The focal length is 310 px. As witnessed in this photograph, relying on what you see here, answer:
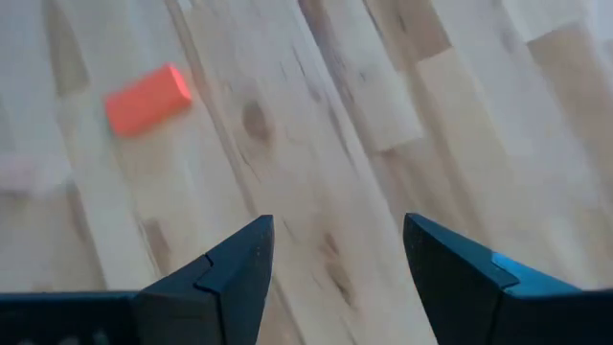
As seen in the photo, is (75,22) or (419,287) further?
(75,22)

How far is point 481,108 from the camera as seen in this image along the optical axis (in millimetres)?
216

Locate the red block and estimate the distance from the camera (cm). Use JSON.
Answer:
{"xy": [145, 98], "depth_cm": 23.1}

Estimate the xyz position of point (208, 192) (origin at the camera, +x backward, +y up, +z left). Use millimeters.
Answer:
(-234, -15, 79)

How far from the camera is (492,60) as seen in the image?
0.714 ft

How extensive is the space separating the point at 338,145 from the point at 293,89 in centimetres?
5.4

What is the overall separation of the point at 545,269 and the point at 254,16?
0.275 metres

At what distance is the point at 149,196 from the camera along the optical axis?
240 mm

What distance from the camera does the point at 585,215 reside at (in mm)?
202

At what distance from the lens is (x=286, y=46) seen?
237 millimetres

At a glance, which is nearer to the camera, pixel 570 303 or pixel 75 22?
pixel 570 303

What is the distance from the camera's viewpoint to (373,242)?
21.7 centimetres

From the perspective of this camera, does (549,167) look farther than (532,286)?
Yes

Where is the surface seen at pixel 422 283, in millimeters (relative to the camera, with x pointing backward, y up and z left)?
(-90, -32, -32)

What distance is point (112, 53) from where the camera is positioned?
255mm

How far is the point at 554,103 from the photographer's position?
210 mm

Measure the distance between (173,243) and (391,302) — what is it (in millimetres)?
164

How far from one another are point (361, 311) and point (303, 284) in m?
0.044
